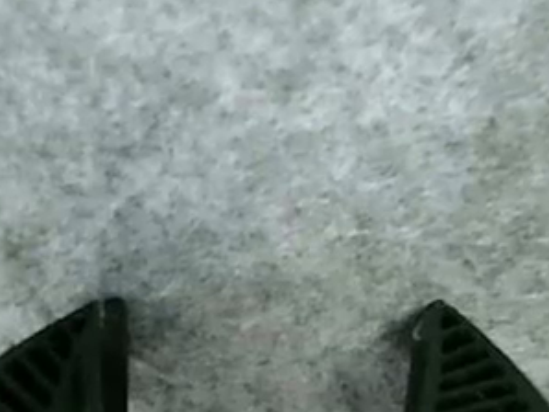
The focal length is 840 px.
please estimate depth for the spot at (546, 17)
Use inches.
5.3 inches

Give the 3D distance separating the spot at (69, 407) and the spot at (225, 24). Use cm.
6.0 centimeters

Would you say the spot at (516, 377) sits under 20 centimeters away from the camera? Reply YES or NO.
YES

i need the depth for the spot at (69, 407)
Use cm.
11.2 centimeters

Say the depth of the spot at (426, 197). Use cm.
14.3 centimeters

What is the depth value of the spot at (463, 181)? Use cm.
14.3 centimeters

